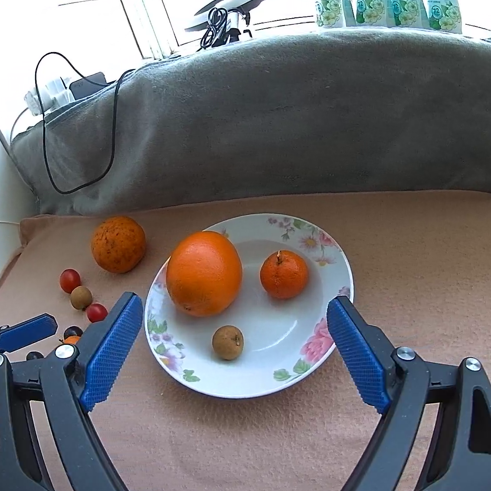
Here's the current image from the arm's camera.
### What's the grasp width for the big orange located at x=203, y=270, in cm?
About 6.2 centimetres, judging by the image.

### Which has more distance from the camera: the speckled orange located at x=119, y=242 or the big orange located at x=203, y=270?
It would be the speckled orange.

